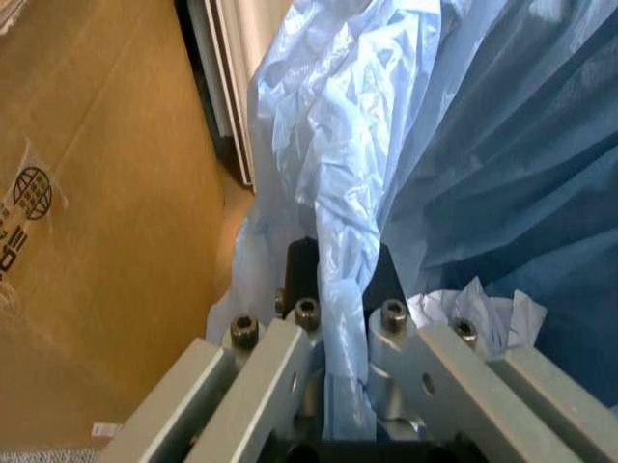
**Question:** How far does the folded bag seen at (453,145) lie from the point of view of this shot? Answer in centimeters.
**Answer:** Approximately 19.7cm.

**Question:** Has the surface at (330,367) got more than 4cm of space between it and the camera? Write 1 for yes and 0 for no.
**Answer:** 1

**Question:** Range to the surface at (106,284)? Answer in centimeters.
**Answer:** Approximately 25.9cm.

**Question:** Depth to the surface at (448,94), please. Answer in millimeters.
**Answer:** Approximately 160mm.

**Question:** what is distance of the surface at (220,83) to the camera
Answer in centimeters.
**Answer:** Approximately 47.6cm.

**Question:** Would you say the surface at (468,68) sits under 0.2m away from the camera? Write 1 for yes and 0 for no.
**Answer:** 1

